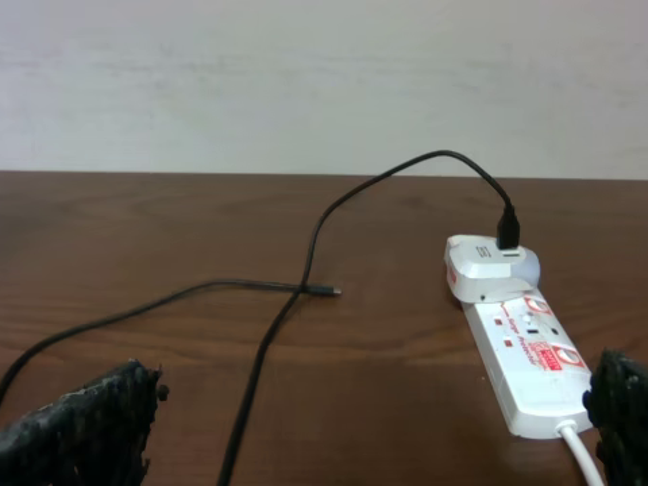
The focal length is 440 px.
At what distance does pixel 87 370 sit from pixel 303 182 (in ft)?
1.158

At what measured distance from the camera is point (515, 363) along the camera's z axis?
0.943ft

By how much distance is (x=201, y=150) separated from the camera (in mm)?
609

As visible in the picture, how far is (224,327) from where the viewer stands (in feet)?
1.187

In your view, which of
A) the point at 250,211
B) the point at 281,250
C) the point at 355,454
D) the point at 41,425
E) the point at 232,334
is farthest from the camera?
the point at 250,211

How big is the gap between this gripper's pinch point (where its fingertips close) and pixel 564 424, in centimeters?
22.7

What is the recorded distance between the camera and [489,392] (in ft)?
0.976

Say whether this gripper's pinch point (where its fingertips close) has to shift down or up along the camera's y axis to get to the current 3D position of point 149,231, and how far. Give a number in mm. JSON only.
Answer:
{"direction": "up", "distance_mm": 47}

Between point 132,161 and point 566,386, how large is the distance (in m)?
0.583

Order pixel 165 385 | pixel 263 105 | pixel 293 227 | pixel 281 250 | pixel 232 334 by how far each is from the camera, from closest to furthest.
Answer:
pixel 165 385 → pixel 232 334 → pixel 281 250 → pixel 293 227 → pixel 263 105

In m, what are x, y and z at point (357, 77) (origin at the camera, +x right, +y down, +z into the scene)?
(0.043, -0.209, 0.551)

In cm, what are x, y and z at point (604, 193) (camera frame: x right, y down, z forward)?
(38.7, -6.8, 57.1)

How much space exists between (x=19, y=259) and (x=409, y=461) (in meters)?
0.413

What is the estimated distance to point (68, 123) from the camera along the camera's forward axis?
59.8cm

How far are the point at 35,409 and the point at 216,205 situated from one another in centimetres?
29.5

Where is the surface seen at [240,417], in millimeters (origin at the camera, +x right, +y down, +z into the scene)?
(-53, 113, 288)

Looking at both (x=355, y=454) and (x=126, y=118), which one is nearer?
(x=355, y=454)

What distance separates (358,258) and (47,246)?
12.56 inches

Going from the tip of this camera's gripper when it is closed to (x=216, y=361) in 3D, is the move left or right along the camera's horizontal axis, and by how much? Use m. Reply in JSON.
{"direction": "left", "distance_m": 0.086}

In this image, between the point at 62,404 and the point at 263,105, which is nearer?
the point at 62,404

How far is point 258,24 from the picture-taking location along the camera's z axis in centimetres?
52.5

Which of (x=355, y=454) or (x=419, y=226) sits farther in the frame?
(x=419, y=226)

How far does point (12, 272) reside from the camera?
0.433 m

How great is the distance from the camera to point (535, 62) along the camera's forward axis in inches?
20.94

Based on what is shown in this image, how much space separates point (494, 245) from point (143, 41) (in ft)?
1.544

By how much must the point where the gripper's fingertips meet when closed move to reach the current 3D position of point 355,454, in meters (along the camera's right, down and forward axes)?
(0.011, 0.093, 0.168)

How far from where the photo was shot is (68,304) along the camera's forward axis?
0.392 m
